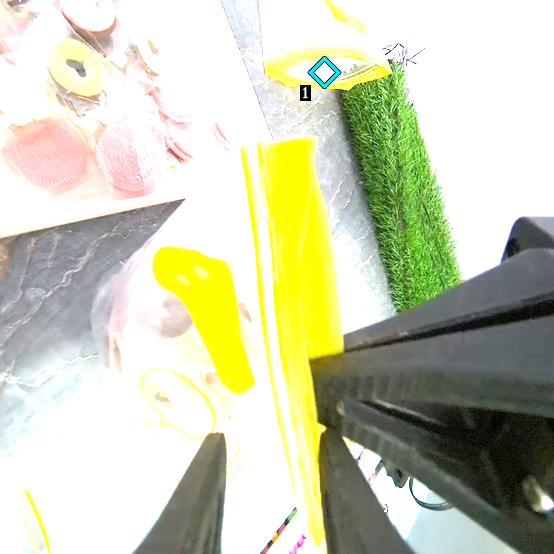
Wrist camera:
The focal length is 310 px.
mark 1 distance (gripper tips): 415 mm.
